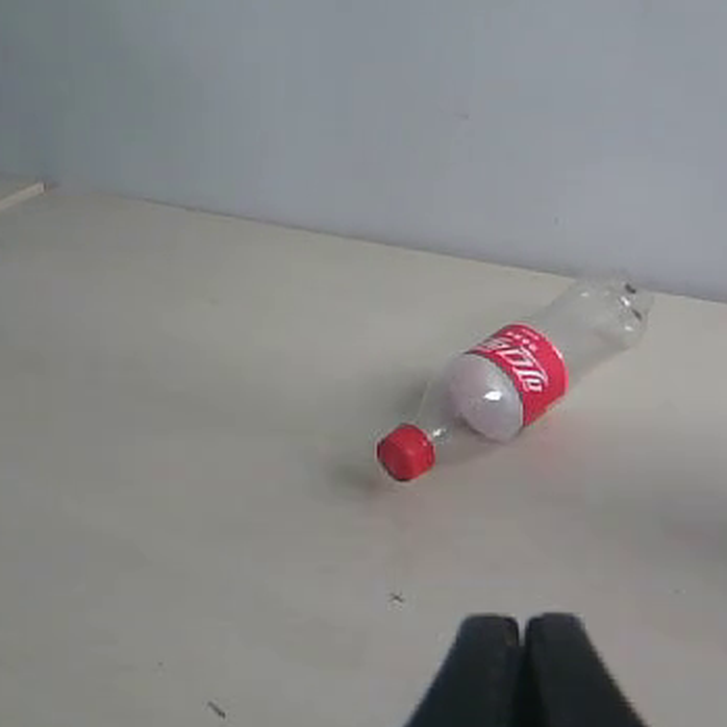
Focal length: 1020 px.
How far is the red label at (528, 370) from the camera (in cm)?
65.7
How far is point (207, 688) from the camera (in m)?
0.505
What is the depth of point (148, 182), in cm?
103.0
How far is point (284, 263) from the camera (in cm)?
90.5
